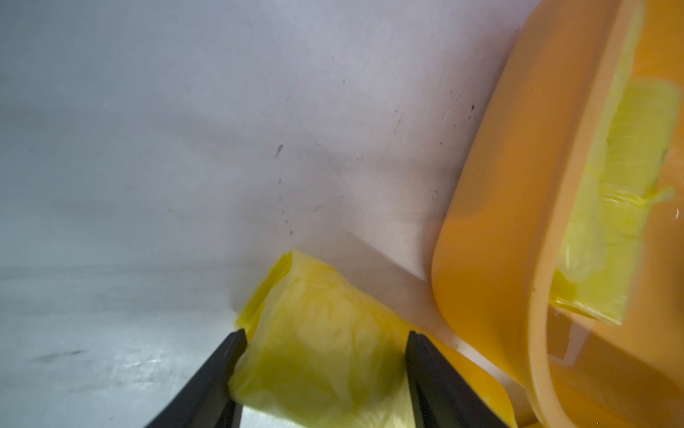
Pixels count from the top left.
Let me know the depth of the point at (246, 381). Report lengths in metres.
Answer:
Approximately 0.075 m.
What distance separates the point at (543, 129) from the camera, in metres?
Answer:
Approximately 0.101 m.
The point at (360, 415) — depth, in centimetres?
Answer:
Approximately 8.4 cm.
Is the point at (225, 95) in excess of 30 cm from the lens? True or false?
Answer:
False.
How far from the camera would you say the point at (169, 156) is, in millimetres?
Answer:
Approximately 103 mm.
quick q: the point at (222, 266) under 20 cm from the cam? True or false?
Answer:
True.
